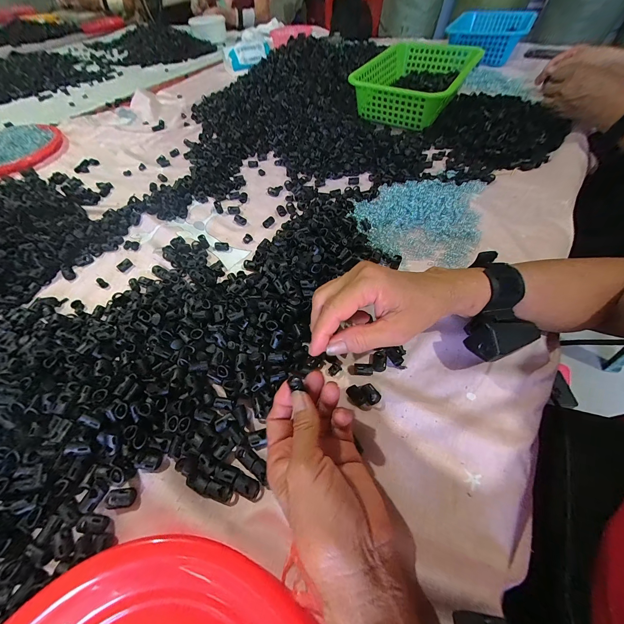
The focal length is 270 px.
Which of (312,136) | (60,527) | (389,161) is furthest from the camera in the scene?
(312,136)

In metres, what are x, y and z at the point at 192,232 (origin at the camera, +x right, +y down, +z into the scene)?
(-0.192, -0.128, 0.426)

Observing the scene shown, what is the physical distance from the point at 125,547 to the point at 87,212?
0.517m

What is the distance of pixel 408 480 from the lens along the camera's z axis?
225 millimetres

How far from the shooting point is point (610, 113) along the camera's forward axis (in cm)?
44.3

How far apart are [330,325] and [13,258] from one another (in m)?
0.459

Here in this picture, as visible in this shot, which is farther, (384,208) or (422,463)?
(384,208)

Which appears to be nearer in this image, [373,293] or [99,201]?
[373,293]

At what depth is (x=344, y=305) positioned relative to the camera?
0.221 metres

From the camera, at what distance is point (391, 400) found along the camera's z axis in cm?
26.1

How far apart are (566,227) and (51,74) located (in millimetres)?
1458

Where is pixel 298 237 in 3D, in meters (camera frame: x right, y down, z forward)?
(-0.018, -0.101, 0.360)

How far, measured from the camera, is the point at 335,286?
0.244 m

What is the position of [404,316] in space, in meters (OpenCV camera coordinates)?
(0.077, 0.003, 0.221)

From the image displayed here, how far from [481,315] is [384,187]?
11.70 inches

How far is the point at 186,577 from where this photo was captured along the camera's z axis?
0.192m

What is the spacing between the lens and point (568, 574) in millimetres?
223

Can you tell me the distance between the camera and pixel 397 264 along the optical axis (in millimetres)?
353

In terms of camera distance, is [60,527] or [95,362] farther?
[95,362]

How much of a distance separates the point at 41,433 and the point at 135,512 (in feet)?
0.387

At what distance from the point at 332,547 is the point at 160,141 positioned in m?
0.788

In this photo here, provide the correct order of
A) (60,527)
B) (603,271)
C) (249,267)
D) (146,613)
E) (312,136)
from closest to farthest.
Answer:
1. (146,613)
2. (60,527)
3. (603,271)
4. (249,267)
5. (312,136)

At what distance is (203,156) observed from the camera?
0.541 metres
